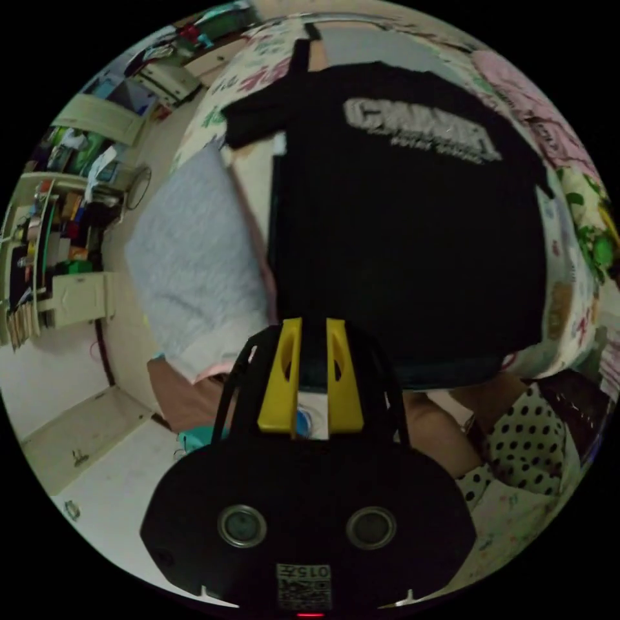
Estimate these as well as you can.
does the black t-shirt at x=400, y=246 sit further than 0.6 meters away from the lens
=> no
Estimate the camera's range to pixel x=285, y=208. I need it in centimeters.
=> Maybe 24.9 centimeters.
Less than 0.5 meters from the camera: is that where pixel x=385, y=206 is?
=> yes
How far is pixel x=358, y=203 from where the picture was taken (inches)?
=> Pixel x=358, y=203 sits about 9.2 inches away.
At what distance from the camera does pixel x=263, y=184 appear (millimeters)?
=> Estimated at 248 millimeters.
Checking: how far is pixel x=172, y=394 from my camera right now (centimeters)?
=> It's roughly 54.6 centimeters from the lens.
